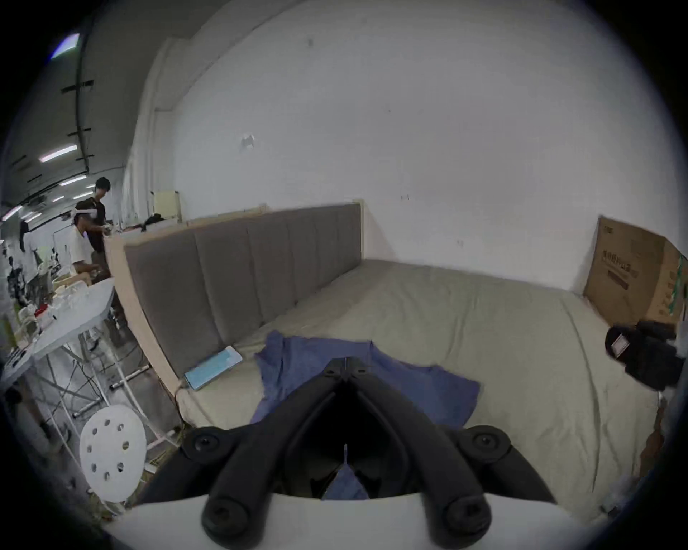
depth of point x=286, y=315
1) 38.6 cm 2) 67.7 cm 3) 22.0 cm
2)

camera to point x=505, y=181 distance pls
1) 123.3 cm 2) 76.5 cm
2)

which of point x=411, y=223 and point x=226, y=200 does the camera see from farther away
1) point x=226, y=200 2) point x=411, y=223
1)

